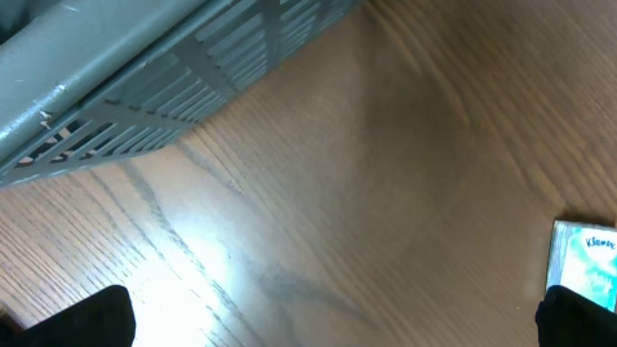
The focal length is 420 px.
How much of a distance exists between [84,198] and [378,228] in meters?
0.242

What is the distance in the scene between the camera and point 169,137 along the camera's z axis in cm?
31.4

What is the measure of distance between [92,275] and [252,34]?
262mm

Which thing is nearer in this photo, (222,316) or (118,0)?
(118,0)

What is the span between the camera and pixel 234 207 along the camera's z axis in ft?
1.155

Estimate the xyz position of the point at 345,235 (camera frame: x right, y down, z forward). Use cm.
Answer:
(3.2, 5.2, 35.6)

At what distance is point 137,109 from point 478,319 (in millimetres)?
325

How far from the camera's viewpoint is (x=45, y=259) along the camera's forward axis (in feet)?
1.140

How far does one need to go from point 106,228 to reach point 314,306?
18.1 centimetres

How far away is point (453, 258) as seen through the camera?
35.9cm

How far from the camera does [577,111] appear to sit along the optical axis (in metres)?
0.363

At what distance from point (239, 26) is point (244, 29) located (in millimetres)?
10

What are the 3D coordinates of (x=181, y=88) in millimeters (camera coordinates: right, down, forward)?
(-58, -39, 195)

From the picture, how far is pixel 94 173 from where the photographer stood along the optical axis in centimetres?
34.7

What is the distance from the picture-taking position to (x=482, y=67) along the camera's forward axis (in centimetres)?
35.9

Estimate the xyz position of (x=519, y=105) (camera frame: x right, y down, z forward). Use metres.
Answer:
(0.188, -0.061, 0.360)

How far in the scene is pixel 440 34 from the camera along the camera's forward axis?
0.357 m

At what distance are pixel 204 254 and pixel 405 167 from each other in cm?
18.4

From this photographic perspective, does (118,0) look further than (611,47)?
No

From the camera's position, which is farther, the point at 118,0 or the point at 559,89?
the point at 559,89

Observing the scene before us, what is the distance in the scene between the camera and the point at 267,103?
1.156 feet
